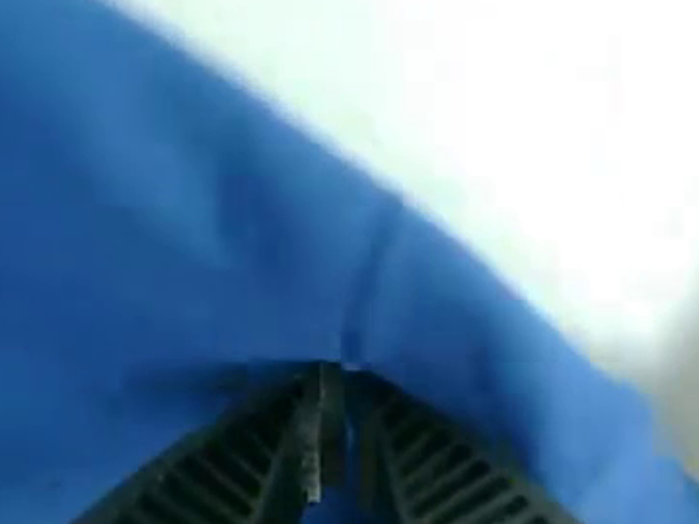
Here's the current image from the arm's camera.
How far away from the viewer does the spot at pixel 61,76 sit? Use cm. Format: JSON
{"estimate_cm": 11.7}
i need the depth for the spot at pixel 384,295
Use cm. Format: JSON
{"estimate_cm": 12.4}
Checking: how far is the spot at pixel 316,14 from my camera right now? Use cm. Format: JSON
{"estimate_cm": 11.8}
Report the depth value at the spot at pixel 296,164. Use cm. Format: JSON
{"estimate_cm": 12.0}
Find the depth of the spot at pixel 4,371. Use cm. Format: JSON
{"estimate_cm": 12.8}
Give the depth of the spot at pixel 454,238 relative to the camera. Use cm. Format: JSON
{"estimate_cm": 12.0}
